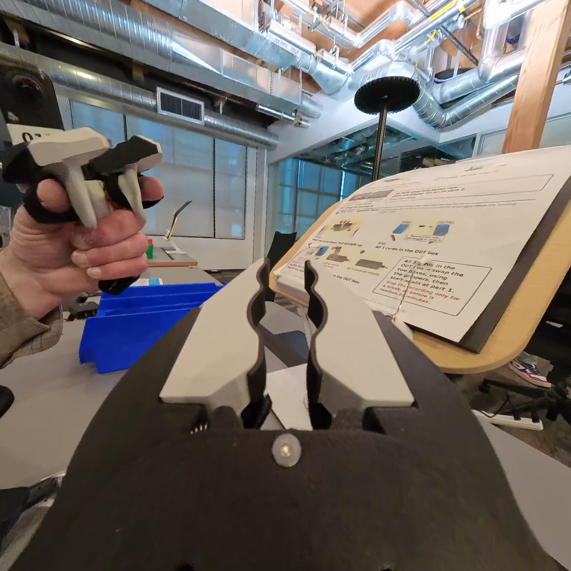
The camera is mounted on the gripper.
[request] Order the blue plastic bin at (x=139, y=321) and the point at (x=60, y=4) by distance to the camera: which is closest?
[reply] The blue plastic bin at (x=139, y=321)
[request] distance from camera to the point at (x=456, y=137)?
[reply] About 3.32 m
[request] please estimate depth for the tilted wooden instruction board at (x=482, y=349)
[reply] About 0.17 m
